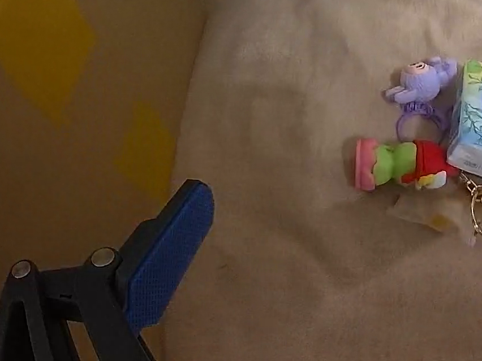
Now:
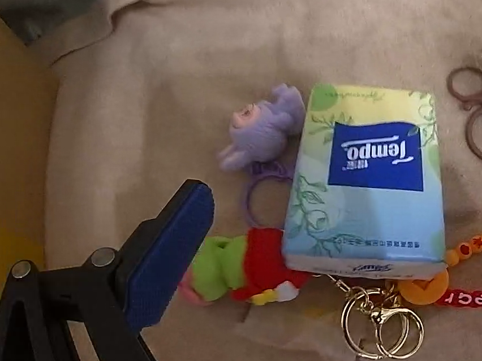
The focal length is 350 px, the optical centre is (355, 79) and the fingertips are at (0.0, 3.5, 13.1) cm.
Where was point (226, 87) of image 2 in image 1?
[386, 49]
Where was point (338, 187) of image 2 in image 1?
out of view
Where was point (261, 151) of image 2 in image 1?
[426, 92]
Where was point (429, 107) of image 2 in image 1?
out of view
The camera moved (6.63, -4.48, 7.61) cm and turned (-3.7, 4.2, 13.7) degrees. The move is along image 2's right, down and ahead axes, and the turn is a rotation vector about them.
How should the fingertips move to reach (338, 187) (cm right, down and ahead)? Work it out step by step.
Match in image 1: out of view, so can't triangulate
Estimated depth ≈ 11.0 cm
Right of the camera = (x − centre x) × depth / focal length = (338 − 355) × 11.0 / 350 = -0.5 cm
Down from the camera = (y − centre y) × depth / focal length = (187 − 79) × 11.0 / 350 = 3.4 cm
From the fingertips = (right, down, depth) − fingertips = (-0.5, 3.4, 11.0) − (0.0, 3.5, 13.1) = (-0.5, -0.1, -2.1) cm
Between the fingers? yes
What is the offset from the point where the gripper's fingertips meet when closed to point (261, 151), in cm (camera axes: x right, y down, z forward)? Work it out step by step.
Match in image 1: (426, 92)
Lens distortion: small
Corrected for the turn = (426, 92) rotated by (3.7, -4.2, -13.7) degrees = (398, 56)
Shift in x = 398 − 261 = 137 px
Pixels from centre = 398 − 355 = 43 px
Depth = (focal length × move right − pixels from centre × move ahead) / shift = (350 × 6.63 − 43 × 7.61) / 137 = (2320.5 − 327.23) / 137 = 1993.27 / 137 = 14.5 cm
Right of the camera ≈ -4.1 cm
Down from the camera ≈ 3.1 cm
From the fingertips = (right, down, depth) − fingertips = (-4.1, 3.1, 14.5) − (0.0, 3.5, 13.1) = (-4.1, -0.4, 1.4) cm
Between the fingers? no
